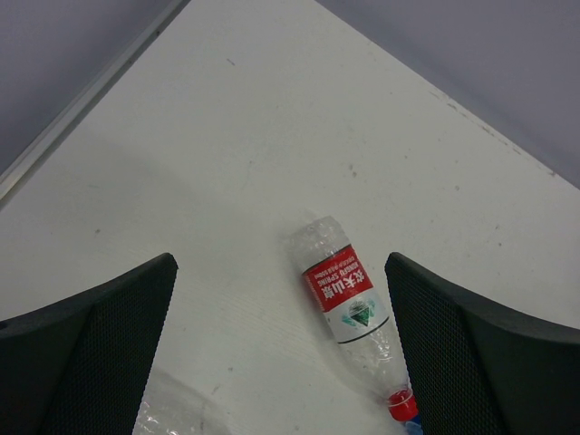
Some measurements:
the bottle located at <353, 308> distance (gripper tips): 23.0 cm
